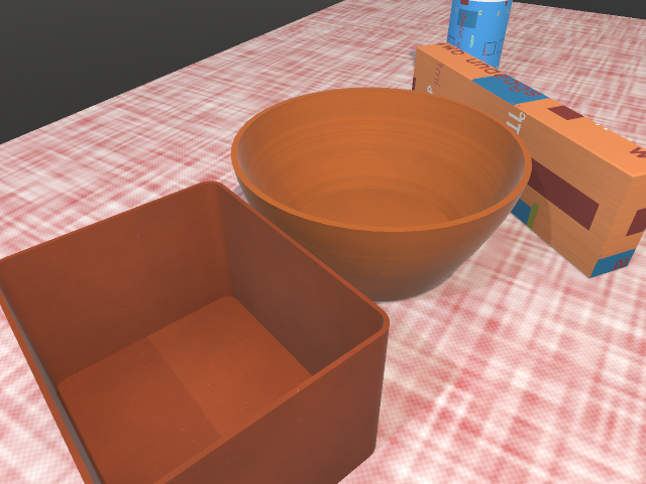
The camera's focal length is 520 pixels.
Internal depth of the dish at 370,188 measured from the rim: 5.4cm
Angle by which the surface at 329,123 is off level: 71 deg
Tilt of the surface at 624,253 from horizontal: 90 deg
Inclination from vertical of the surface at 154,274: 0 deg
